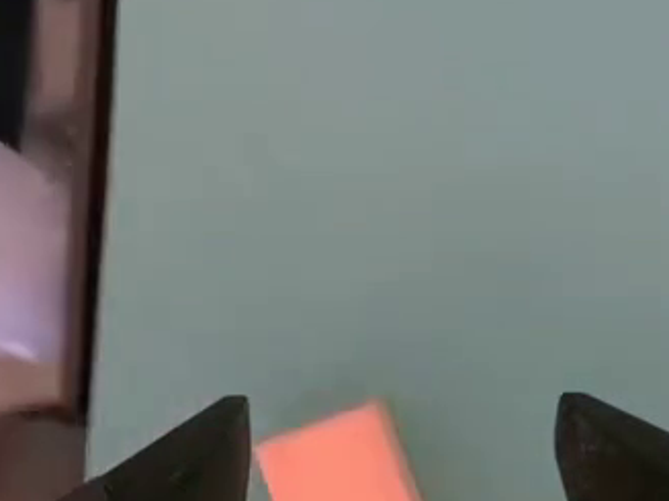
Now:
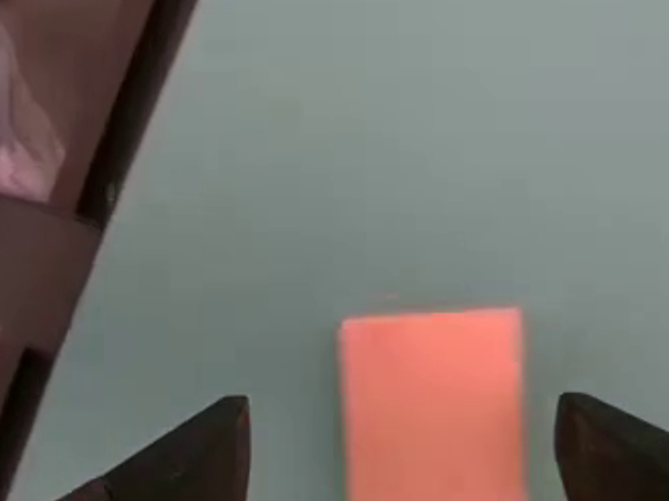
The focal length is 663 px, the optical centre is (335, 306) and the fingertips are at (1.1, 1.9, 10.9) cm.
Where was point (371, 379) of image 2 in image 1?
[285, 481]
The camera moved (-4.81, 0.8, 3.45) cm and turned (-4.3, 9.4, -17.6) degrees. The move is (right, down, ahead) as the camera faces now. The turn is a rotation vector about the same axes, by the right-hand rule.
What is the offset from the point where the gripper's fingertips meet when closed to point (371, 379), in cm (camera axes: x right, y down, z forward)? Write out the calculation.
Same point in image 1: (285, 481)
Lens distortion: small
Without the rotation = (285, 481) rotated by (4.3, -9.4, 17.6) degrees = (132, 394)
Disparity in x = 132 - 371 = -239 px
Pixels from centre = 132 - 335 = -203 px
Depth = (focal length * move right - pixels from centre * move ahead) / disparity = (663 * (-4.81) - (-203) * 3.45) / (-239) = (-3189.03 - (-700.35)) / (-239) = -2488.68 / (-239) = 10.4 cm
Right of the camera = (x - centre x) * depth / focal length = (371 - 335) * 10.4 / 663 = 0.6 cm
Down from the camera = (y - centre y) * depth / focal length = (379 - 306) * 10.4 / 663 = 1.1 cm
Offset = (right, down, depth) - fingertips = (0.6, 1.1, 10.4) - (1.1, 1.9, 10.9) = (-0.5, -0.8, -0.5) cm
Would the fingertips close on that exact spot? yes
